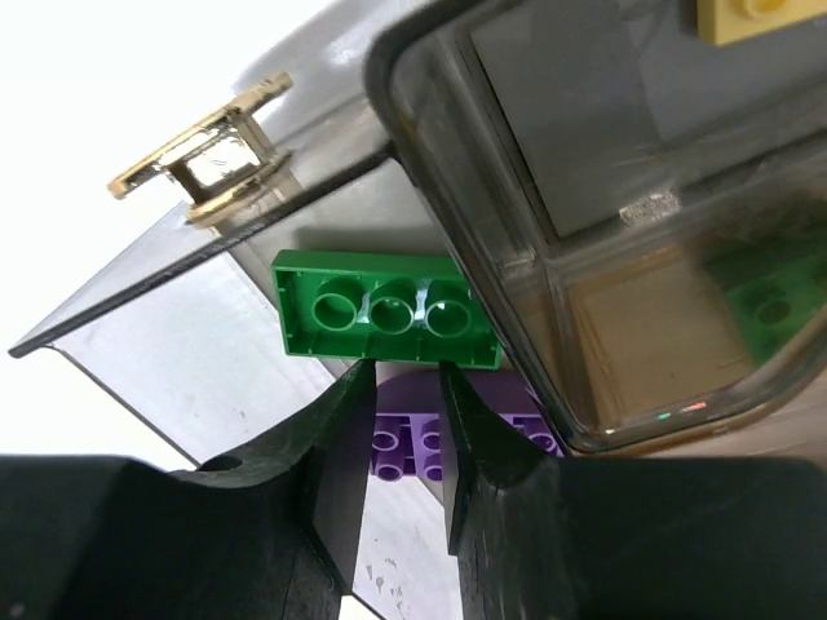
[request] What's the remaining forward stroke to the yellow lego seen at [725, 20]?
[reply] Something like 3.1 cm.
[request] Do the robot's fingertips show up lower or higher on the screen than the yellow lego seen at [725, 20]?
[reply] In the picture, the robot's fingertips appear lower than the yellow lego seen at [725, 20].
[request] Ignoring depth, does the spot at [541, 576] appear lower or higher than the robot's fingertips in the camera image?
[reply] In the camera image, the spot at [541, 576] appears lower than the robot's fingertips.
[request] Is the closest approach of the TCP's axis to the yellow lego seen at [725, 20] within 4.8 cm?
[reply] no
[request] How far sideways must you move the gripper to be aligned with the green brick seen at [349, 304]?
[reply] My estimate is 1.4 cm left.
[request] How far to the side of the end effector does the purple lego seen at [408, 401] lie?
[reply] I'd say 0.1 cm right.
